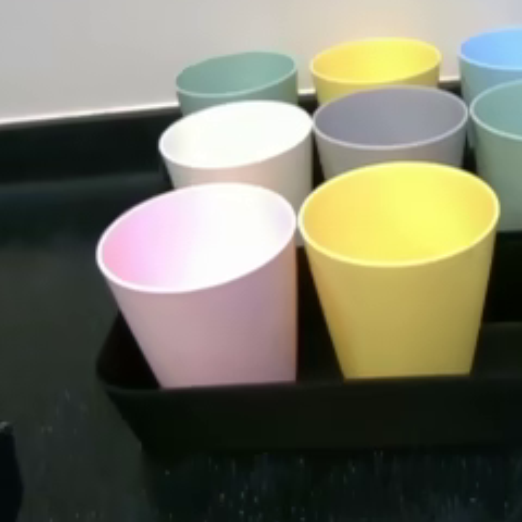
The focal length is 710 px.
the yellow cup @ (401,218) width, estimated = 2.6 inches.
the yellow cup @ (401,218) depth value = 11.9 inches.
